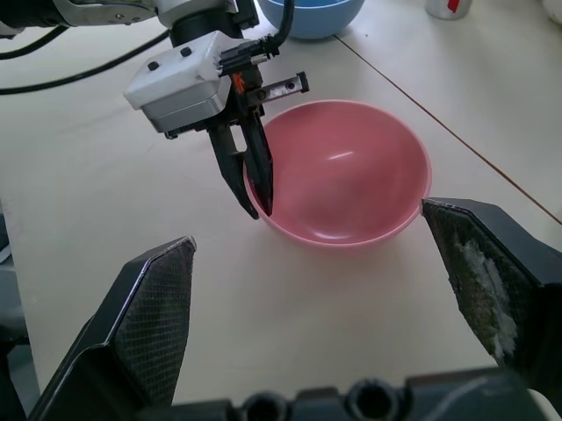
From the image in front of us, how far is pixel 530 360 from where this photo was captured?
0.203ft

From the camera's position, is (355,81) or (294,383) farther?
(355,81)

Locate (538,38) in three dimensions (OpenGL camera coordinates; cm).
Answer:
(29.9, 19.7, -39.0)

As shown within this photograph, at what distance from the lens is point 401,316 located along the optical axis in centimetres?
23.1

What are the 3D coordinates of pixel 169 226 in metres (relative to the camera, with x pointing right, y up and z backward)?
(-0.086, -0.013, -0.278)

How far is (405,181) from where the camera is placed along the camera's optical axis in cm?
24.7

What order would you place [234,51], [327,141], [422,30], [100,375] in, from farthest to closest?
[422,30] → [327,141] → [234,51] → [100,375]

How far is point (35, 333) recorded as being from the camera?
0.823 ft

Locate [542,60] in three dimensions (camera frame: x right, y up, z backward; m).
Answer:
(0.288, 0.163, -0.370)

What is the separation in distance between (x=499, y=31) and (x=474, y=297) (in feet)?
1.476

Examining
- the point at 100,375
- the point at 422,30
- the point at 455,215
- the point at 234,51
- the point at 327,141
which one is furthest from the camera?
the point at 422,30

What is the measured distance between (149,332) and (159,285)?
0.011m

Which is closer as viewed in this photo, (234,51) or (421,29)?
(234,51)

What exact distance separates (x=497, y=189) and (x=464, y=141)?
5.4 centimetres

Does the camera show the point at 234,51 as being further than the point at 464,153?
No

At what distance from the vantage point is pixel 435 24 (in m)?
0.406

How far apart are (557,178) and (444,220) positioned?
0.285 m

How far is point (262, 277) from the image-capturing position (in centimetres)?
24.3

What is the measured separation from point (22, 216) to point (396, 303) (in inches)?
12.47

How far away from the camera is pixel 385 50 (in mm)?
381

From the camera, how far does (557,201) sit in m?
0.280

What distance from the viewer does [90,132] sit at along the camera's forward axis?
338 mm

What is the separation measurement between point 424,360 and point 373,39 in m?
0.338
